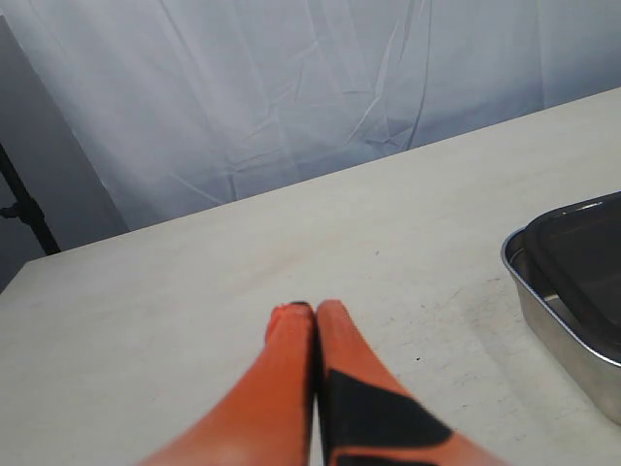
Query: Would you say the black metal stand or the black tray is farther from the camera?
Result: The black metal stand
